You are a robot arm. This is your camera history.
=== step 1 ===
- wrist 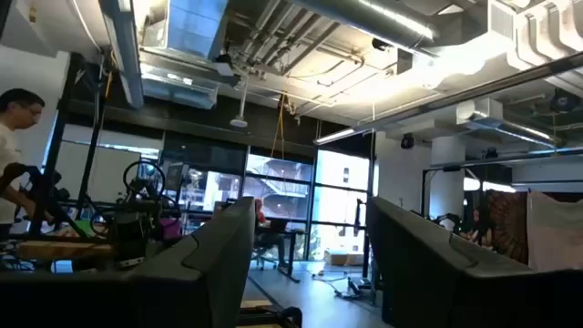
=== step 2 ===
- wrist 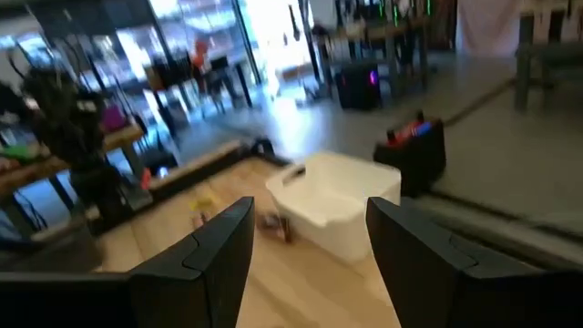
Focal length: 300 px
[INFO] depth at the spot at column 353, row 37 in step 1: 306 cm.
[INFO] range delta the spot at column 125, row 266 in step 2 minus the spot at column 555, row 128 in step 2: -161 cm.
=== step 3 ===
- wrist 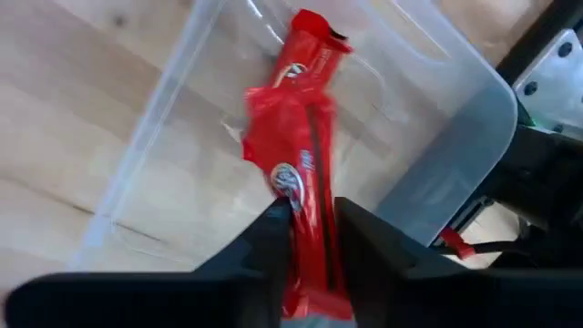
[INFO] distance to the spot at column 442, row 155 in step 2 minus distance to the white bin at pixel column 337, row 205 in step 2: 138 cm.
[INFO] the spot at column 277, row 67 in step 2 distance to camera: 430 cm.
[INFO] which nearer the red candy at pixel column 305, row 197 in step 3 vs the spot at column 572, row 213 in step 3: The red candy at pixel column 305, row 197 in step 3.
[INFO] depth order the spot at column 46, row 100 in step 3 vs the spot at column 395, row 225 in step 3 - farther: The spot at column 395, row 225 in step 3.
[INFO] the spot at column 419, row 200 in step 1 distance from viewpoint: 495 cm.
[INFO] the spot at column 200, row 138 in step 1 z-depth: 442 cm.
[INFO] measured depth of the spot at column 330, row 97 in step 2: 410 cm.
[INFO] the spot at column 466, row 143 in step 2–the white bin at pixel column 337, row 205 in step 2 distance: 217 cm.
